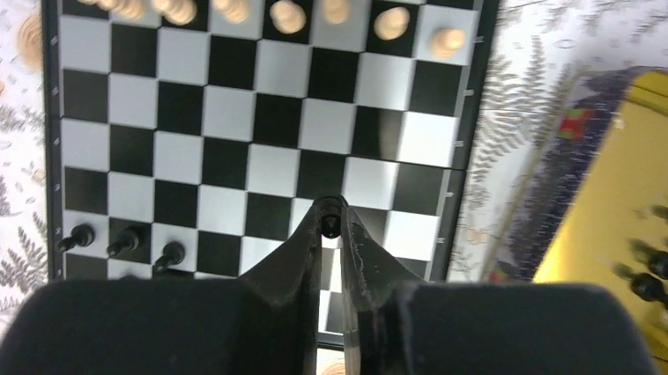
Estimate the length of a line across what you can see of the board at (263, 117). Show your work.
Physical span ~ 27.6 cm
Opposite edges: (48, 117), (476, 117)
Span in pixels = 476 - 48 = 428 px
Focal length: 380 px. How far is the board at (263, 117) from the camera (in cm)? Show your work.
Depth = focal length * physical span / span in pixels = 380 * 27.6 / 428 = 24.5 cm
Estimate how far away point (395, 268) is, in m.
0.086
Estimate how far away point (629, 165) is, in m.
0.248
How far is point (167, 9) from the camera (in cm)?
21.5
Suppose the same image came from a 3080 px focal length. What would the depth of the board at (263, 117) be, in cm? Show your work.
Depth = focal length * physical span / span in pixels = 3080 * 27.6 / 428 = 198.6 cm
